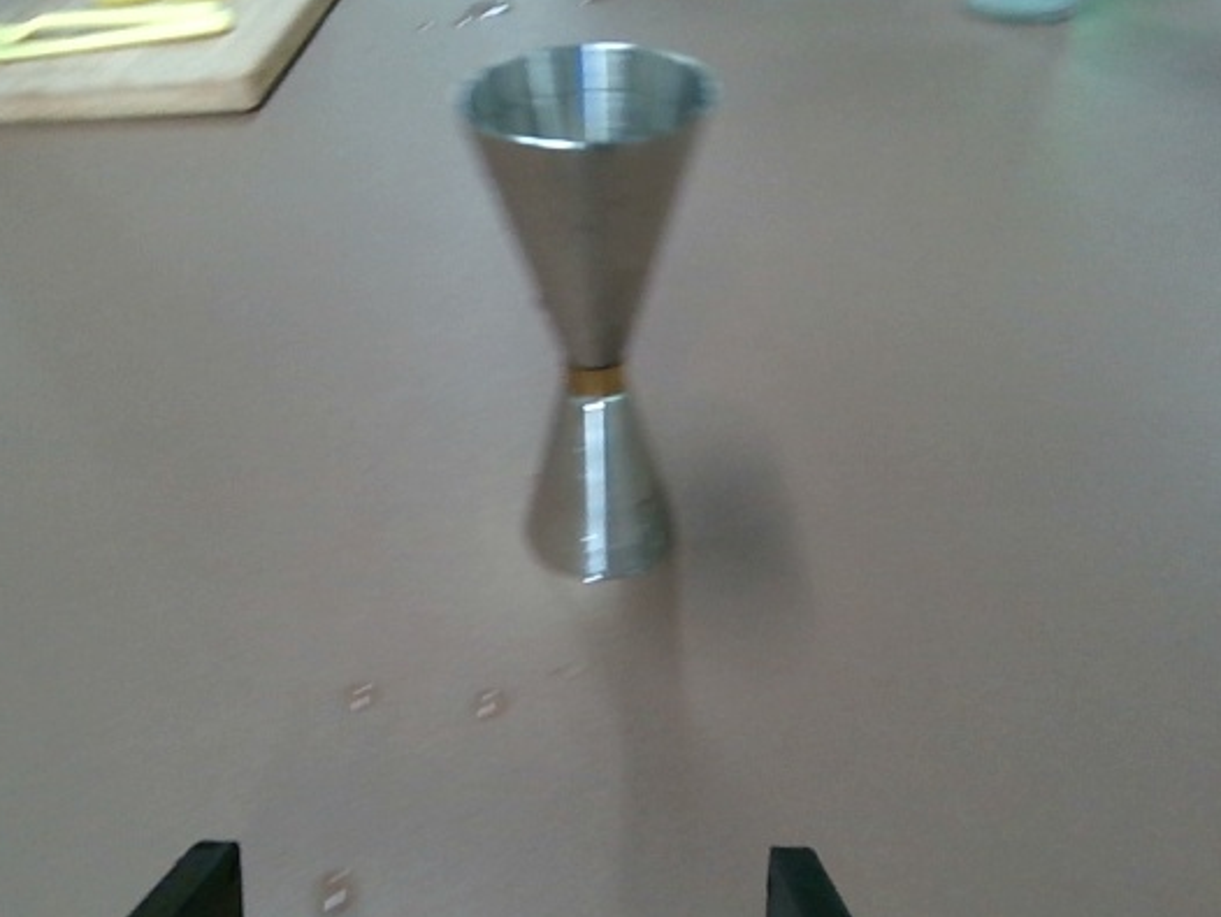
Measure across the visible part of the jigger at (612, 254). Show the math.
Real size ≈ 12.2 cm
Opposite edges: (579, 44), (660, 557)
Size in the image = √((660 − 579)² + (557 − 44)²) = 519 px
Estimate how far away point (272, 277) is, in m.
0.35
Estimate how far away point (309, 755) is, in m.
0.20
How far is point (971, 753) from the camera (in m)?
0.19
